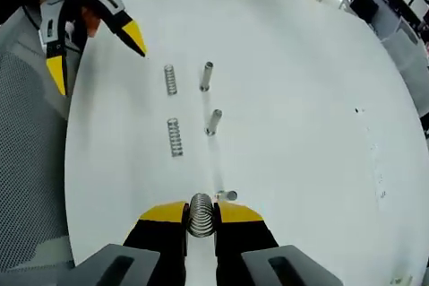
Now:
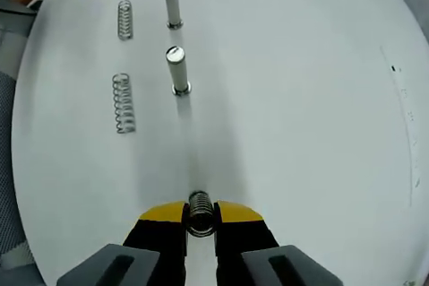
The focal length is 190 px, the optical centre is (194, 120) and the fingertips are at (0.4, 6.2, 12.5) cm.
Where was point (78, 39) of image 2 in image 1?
[130, 86]
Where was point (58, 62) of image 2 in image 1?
[113, 102]
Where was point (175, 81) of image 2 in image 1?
[209, 125]
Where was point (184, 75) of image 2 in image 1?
[217, 124]
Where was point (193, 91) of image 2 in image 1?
[217, 132]
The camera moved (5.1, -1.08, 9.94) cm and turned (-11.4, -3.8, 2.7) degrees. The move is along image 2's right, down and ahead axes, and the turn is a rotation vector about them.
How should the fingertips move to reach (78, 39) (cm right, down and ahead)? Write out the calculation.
Same point in image 1: (130, 86)
Lens distortion: too large to triangulate
Depth ≈ 17.9 cm
Right of the camera ≈ -13.7 cm
Down from the camera ≈ -9.5 cm
Offset = (right, down, depth) − fingertips = (-13.7, -9.5, 17.9) − (0.4, 6.2, 12.5) = (-14.1, -15.7, 5.4) cm
Between the fingers? no
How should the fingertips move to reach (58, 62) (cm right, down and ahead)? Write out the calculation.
Same point in image 1: (113, 102)
Lens distortion: too large to triangulate
Depth ≈ 17.3 cm
Right of the camera ≈ -15.9 cm
Down from the camera ≈ -6.8 cm
Offset = (right, down, depth) − fingertips = (-15.9, -6.8, 17.3) − (0.4, 6.2, 12.5) = (-16.3, -13.0, 4.8) cm
Between the fingers? no
